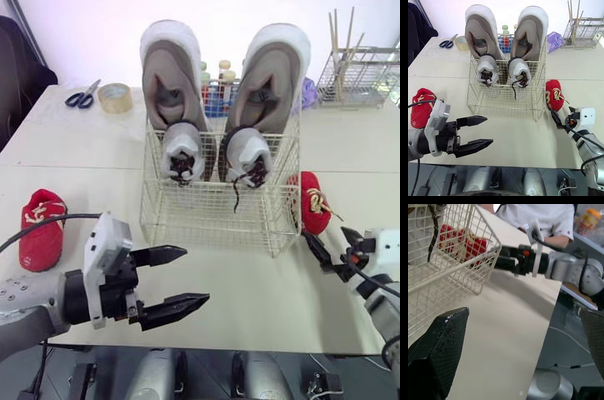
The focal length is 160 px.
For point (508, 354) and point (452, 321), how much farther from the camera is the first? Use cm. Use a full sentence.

Measured from the camera, point (508, 354) sits behind point (452, 321) by 17.4 cm.

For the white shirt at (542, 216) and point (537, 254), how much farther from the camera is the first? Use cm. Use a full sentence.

Measured from the camera, the white shirt at (542, 216) sits behind point (537, 254) by 66.1 cm.

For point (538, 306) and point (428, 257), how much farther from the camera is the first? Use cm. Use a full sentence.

Measured from the camera, point (538, 306) sits behind point (428, 257) by 15.7 cm.

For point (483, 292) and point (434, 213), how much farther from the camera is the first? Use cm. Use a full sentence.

Measured from the camera, point (483, 292) sits behind point (434, 213) by 14.5 cm.

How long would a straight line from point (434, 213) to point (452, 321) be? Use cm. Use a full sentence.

A straight line from point (434, 213) to point (452, 321) would be 16.2 cm long.

